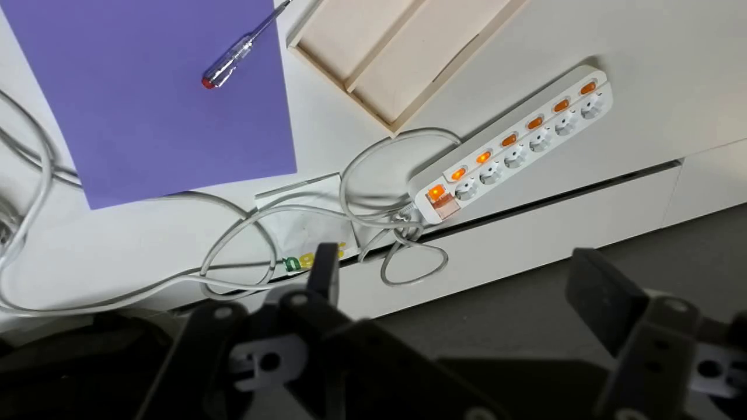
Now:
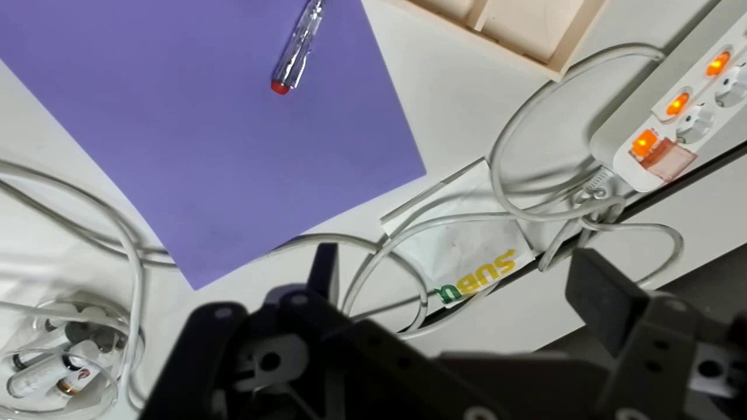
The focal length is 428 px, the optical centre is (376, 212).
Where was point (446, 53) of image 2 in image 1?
[327, 98]
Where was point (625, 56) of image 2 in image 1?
[438, 135]
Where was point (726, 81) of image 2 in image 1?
[490, 169]
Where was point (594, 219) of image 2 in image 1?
[403, 236]
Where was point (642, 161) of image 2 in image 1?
[433, 203]
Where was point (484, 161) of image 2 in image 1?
[338, 175]
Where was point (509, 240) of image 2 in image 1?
[343, 235]
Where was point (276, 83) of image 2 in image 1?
[206, 80]
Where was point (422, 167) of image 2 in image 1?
[294, 167]
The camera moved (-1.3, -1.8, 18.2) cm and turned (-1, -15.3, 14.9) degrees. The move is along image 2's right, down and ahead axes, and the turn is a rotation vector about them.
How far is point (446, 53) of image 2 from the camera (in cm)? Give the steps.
Same point in image 1: (327, 98)
Lens distortion: small
With the camera's turn undone = (327, 98) rotated by (1, 15.3, -14.9) degrees = (412, 92)
Shift in y = 92 − 53 = 39 px
Pixels from centre = 92 − 212 = -120 px
Depth = (focal length × move down − pixels from centre × move ahead) / shift = (428 × (-1.8) − (-120) × 18.2) / 39 = (-770.4 − (-2184)) / 39 = 1413.6 / 39 = 36.2 cm
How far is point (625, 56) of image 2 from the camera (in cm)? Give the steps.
Same point in image 1: (438, 135)
Lens distortion: small
With the camera's turn undone = (438, 135) rotated by (1, 15.3, -14.9) degrees = (536, 92)
Shift in x = 536 − 625 = -89 px
Pixels from centre = 536 − 376 = 160 px
Depth = (focal length × move right − pixels from centre × move ahead) / shift = (428 × (-1.3) − 160 × 18.2) / (-89) = (-556.4 − 2912) / (-89) = -3468.4 / (-89) = 39.0 cm
